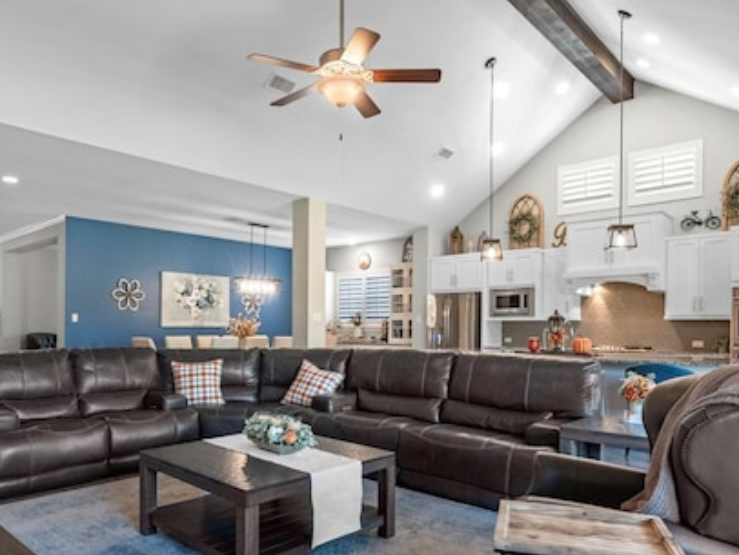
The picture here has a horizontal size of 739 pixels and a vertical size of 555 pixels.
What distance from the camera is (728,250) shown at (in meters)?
6.74

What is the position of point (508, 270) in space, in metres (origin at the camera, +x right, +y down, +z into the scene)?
(2.10, -0.08, 8.60)

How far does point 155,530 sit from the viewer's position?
2.87 m

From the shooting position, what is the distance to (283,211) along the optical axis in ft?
27.0

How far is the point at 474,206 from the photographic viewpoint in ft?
31.1

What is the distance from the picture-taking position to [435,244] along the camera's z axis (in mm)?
9543

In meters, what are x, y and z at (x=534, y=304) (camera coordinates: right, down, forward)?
(2.42, 0.43, 8.33)

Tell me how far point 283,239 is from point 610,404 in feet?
23.8

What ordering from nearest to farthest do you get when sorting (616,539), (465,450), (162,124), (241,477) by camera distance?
(616,539) < (241,477) < (465,450) < (162,124)

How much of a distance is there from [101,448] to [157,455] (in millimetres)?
1241

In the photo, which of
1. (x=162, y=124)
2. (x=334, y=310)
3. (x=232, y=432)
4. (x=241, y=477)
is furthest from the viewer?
(x=334, y=310)

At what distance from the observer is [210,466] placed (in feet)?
8.82

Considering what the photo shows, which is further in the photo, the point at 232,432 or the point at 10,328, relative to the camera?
the point at 10,328

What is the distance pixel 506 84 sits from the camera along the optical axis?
22.8ft

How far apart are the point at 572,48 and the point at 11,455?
21.7 feet

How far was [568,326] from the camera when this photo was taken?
26.7 ft

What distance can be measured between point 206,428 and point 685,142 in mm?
6947

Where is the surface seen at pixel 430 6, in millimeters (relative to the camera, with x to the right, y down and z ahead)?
(542, -2484, 5335)

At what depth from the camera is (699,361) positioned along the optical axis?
6.06 meters

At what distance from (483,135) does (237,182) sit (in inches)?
134

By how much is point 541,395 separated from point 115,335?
23.2 feet

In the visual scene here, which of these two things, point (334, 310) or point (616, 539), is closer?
point (616, 539)

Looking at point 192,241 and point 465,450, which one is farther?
point 192,241
